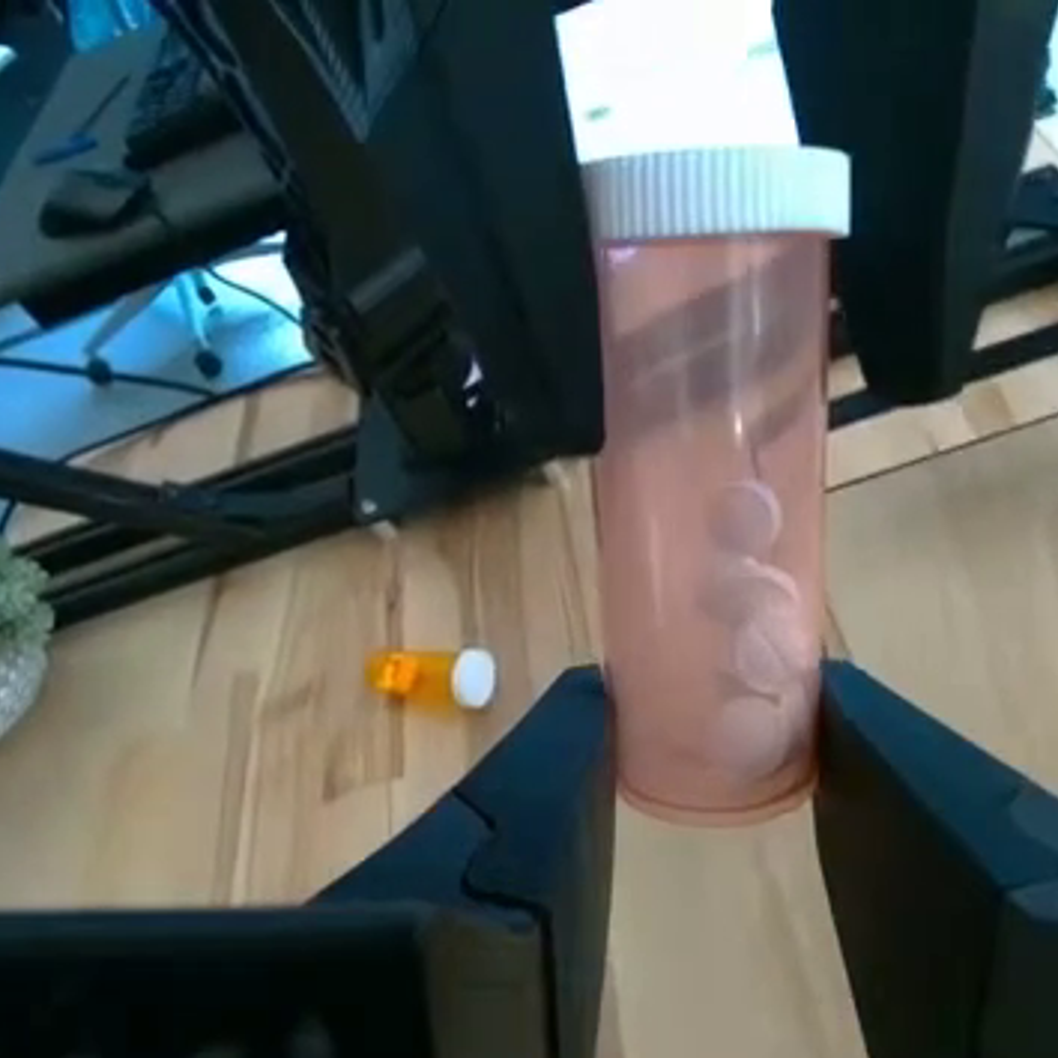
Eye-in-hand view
Q1. Width of the pink bottle at pixel (712, 219) please. [inches]
A1. 0.9 in.

Q2. how big is the pink bottle at pixel (712, 219) lengthwise
[inches]
A2. 2.5 in.

Q3. Tell me the distance between the camera and the pink bottle at pixel (712, 219). [inches]
A3. 3.3 in.

